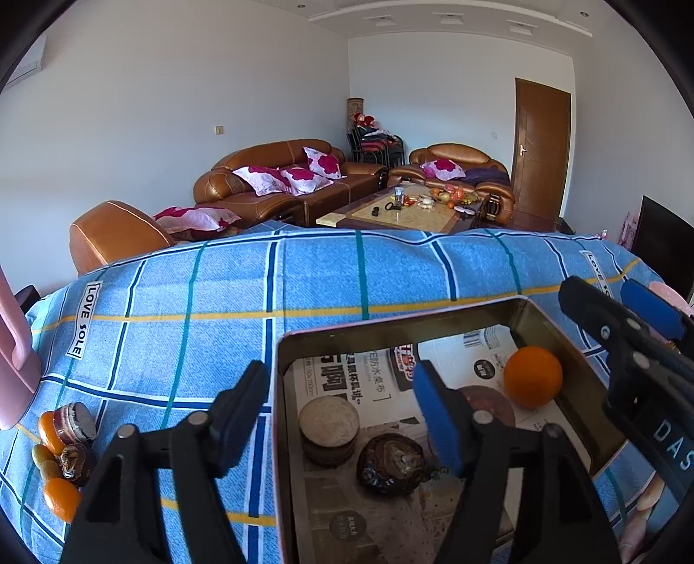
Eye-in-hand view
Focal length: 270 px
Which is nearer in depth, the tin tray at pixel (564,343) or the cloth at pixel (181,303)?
The tin tray sits closer.
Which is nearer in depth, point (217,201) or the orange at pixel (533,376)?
The orange at pixel (533,376) sits closer.
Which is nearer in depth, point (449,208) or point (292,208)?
Point (449,208) sits closer.
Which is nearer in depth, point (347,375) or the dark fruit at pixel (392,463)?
The dark fruit at pixel (392,463) sits closer.
